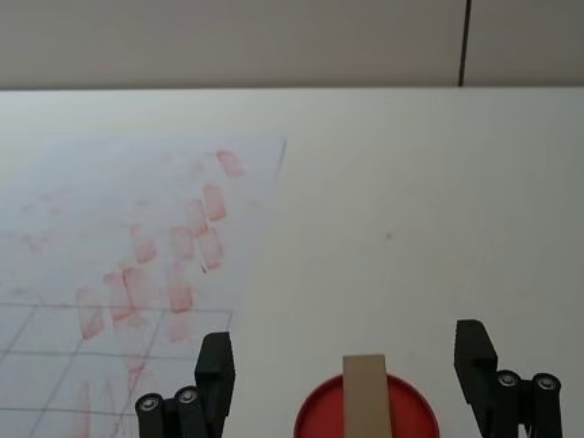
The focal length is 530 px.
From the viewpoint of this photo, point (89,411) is 282mm away.
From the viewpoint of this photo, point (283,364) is 291mm away.
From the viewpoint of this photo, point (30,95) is 539mm away.
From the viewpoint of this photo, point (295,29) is 466mm away.
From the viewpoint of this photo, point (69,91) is 537mm away.
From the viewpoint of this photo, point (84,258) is 363mm away.
